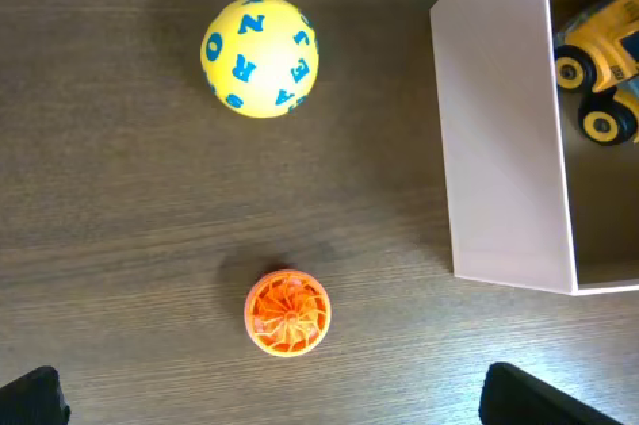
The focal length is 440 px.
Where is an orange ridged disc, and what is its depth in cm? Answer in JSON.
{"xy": [286, 313], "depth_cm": 25.7}
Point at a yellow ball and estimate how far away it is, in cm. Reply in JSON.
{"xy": [259, 45], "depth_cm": 22.3}
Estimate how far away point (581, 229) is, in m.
0.308
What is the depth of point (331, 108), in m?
0.291
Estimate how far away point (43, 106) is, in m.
0.271
